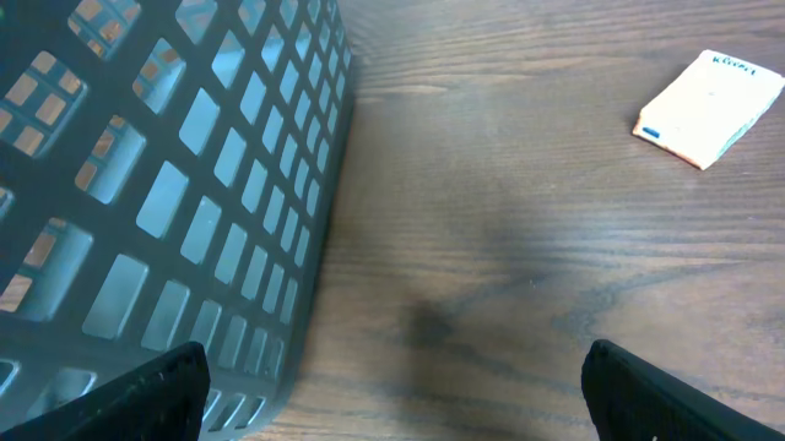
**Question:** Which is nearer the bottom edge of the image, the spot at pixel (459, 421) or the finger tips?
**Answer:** The spot at pixel (459, 421) is nearer the bottom of the image than the finger tips.

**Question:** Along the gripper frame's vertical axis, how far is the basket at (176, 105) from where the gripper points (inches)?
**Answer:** Move 1.9 in up.

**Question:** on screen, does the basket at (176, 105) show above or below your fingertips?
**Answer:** In the picture, the basket at (176, 105) is above the fingertips.

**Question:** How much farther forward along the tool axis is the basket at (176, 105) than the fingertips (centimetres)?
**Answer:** Approximately 7.0 cm.

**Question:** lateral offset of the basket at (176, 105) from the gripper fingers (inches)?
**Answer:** 3.0 in left, more or less.

